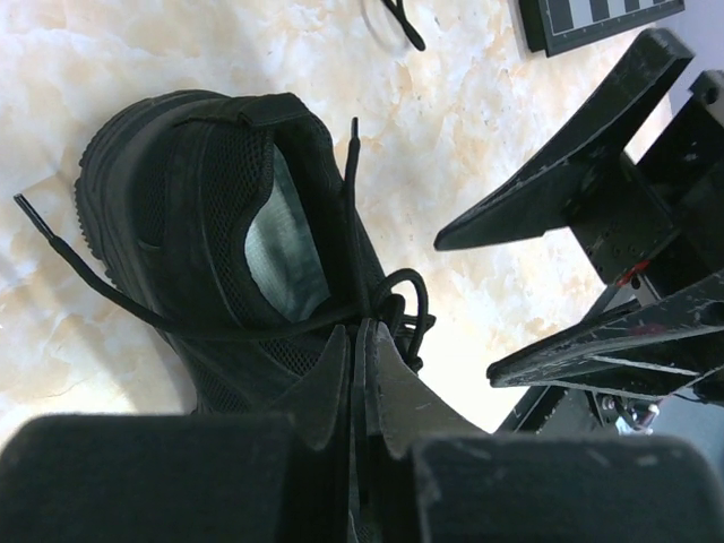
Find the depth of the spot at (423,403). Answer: 3.4 in.
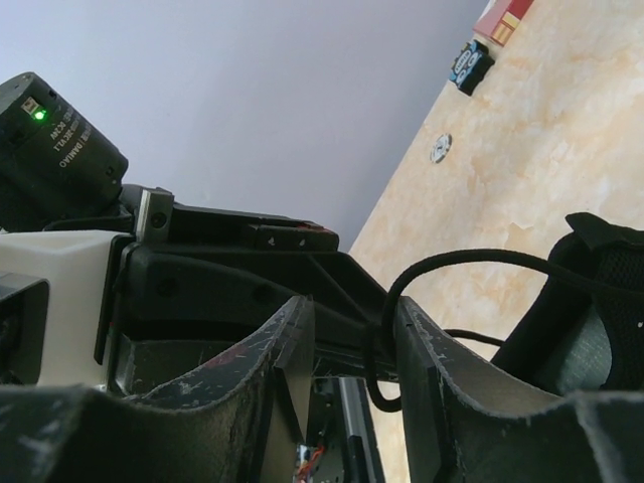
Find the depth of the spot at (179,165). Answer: 27.2 in.
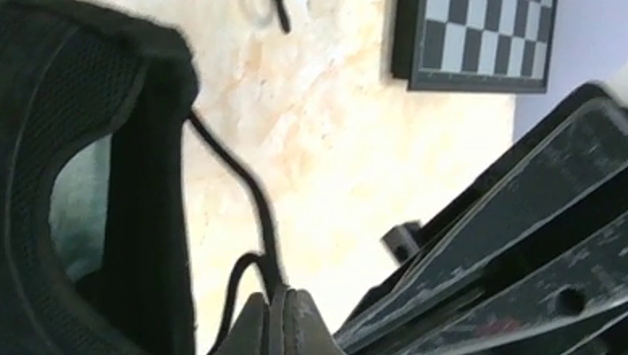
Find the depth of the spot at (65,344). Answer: 7.6 in.
